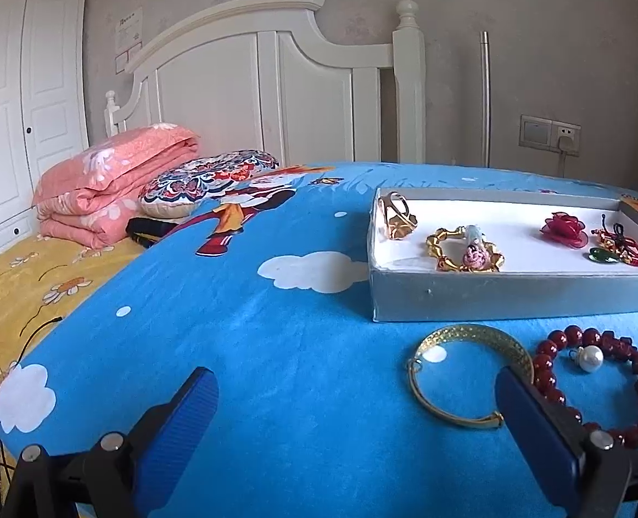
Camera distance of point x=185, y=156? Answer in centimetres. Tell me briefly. From the viewpoint of this photo, point x=185, y=156 is 115.0 cm away.
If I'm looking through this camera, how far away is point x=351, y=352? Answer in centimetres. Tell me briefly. Point x=351, y=352 is at a depth of 16.9 cm.
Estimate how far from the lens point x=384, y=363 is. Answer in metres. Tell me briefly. Measured from the camera, point x=384, y=363 is 0.158 m away.
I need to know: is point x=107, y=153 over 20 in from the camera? yep
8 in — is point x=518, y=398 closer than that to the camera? yep
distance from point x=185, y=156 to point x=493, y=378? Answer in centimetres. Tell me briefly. The vector from point x=185, y=156 to point x=493, y=378 has a length of 124.7 cm.
